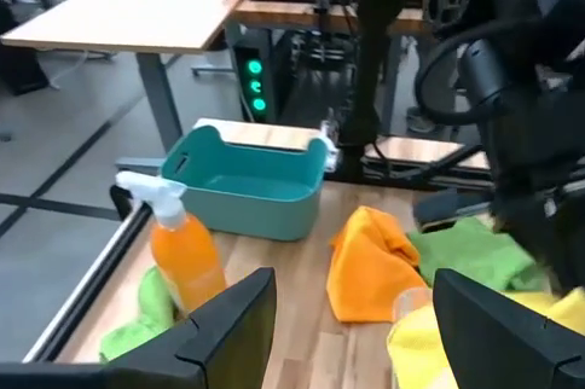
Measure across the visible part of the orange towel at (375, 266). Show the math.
True size: about 18.2 cm
Opposite edges: (375, 209), (375, 320)
Apparent size = 320 - 209 = 111 px
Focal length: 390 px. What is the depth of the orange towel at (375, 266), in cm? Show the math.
Distance from the camera = focal length * true size / apparent size = 390 * 18.2 / 111 = 63.9 cm
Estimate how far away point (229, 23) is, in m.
1.66
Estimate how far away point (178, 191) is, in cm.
44.4
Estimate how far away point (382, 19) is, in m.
0.55
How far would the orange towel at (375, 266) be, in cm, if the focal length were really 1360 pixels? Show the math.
Distance from the camera = focal length * true size / apparent size = 1360 * 18.2 / 111 = 223.0 cm
